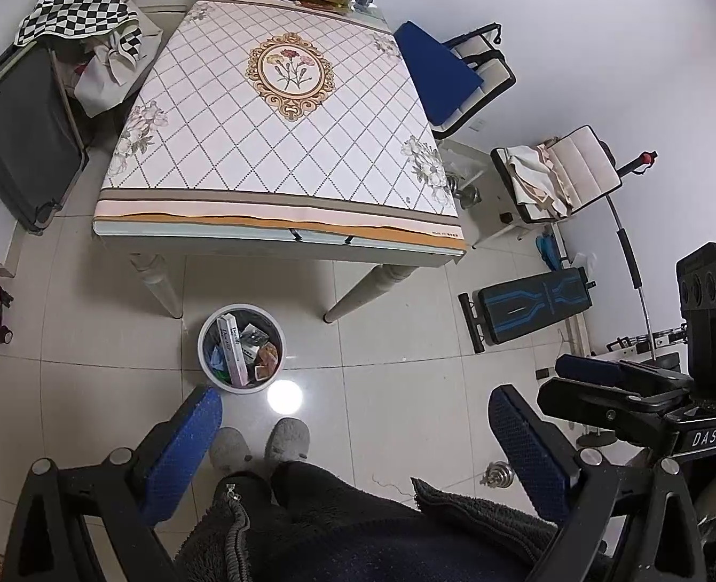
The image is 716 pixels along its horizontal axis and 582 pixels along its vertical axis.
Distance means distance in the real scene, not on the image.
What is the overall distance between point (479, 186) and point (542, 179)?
1.891 feet

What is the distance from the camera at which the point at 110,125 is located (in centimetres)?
108.3

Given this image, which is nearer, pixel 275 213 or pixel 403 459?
pixel 275 213

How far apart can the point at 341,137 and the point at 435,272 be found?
105.7 centimetres

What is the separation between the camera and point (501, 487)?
127.0 cm

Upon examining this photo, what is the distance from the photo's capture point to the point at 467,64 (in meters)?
1.10

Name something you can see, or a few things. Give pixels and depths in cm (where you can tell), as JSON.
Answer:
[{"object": "bench", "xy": [532, 303], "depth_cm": 153.9}, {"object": "round white waste bin", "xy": [241, 348], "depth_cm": 87.3}, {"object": "dark suitcase", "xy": [24, 132]}, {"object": "table", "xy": [275, 227], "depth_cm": 48.4}, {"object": "blue chair", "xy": [447, 72], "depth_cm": 109.1}]

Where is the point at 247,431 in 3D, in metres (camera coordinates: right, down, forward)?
(-0.369, 0.470, 0.983)

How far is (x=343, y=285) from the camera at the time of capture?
132.1cm

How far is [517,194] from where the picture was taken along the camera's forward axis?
1363 millimetres

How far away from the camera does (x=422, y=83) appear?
46.14 inches

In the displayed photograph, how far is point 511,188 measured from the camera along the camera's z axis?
139.2 cm

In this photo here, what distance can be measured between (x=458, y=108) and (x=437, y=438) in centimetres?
138.7

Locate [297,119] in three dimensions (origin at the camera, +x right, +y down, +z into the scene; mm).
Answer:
(-119, -339, 576)

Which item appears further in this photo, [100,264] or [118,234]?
[100,264]

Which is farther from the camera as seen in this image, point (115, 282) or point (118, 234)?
point (115, 282)

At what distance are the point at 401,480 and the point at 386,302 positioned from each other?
2.435 ft

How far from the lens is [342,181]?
56.4cm
